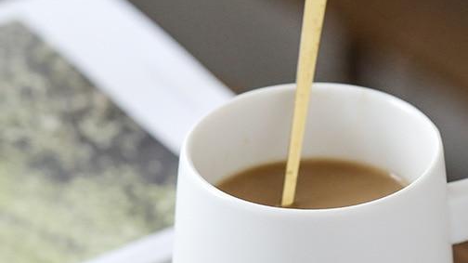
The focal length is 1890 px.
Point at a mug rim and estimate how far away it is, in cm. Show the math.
Position in the image: (318, 211)
Opposite edges: (181, 161), (441, 148)
Size in pixels = √((441 - 181)² + (161 - 148)²) = 260 px
Physical size ≈ 8.0 cm
Distance from the camera = focal length · physical size / size in pixels = 1890 · 8.0 / 260 = 58.2 cm
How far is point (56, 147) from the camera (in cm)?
78.4
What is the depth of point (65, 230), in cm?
73.2
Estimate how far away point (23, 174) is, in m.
0.766
